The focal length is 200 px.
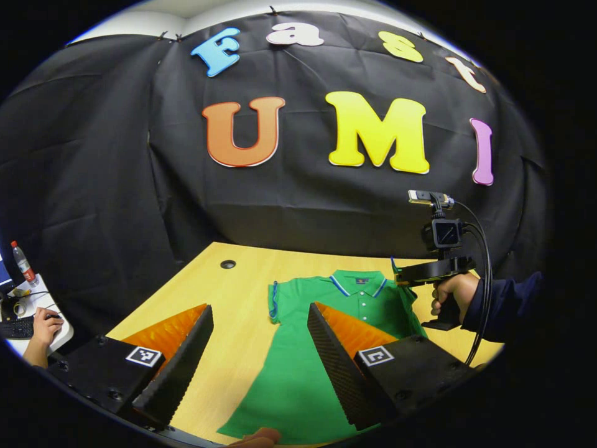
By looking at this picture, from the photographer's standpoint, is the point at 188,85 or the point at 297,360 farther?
the point at 188,85

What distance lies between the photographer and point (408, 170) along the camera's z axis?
1.884 ft

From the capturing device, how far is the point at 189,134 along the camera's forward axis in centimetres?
61.0

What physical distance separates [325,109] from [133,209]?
2.698 feet

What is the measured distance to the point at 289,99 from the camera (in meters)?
0.58

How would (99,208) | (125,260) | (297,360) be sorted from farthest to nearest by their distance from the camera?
(125,260) > (99,208) > (297,360)

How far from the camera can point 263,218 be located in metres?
0.72

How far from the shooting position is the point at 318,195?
66.0cm

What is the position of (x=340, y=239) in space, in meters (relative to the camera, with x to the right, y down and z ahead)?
(0.152, 0.061, 0.702)

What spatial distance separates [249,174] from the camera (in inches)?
26.58

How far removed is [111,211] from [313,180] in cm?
74.5

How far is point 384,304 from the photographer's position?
1.473 ft

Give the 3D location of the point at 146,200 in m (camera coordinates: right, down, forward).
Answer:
(-0.595, -0.115, 0.615)

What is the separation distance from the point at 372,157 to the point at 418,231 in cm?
33.5

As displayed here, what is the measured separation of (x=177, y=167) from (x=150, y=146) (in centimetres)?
17.2

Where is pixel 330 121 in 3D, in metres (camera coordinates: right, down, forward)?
(0.122, -0.388, 0.581)

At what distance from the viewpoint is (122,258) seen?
0.55m

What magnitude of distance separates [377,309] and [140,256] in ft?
2.90

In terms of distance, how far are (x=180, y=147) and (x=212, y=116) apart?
7.31 inches

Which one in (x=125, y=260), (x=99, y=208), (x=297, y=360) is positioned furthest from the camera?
(x=125, y=260)

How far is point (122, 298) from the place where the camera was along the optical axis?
21.42 inches

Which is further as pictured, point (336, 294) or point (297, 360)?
point (336, 294)

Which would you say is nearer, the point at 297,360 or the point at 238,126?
the point at 297,360
